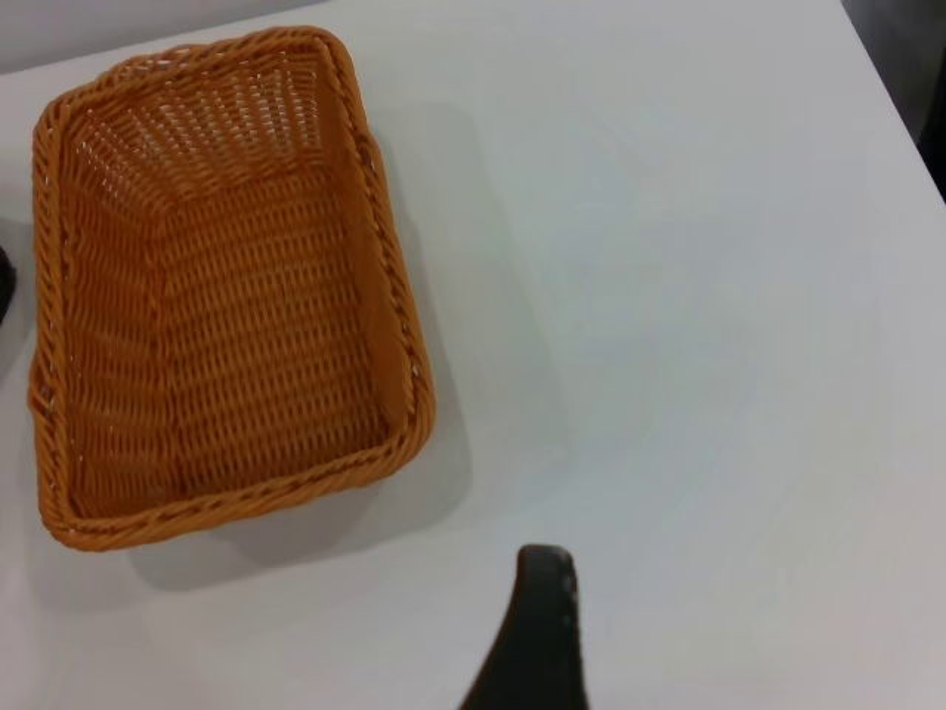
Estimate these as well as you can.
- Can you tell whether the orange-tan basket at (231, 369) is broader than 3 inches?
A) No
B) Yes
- B) Yes
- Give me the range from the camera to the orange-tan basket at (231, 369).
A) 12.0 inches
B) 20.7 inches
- B) 20.7 inches
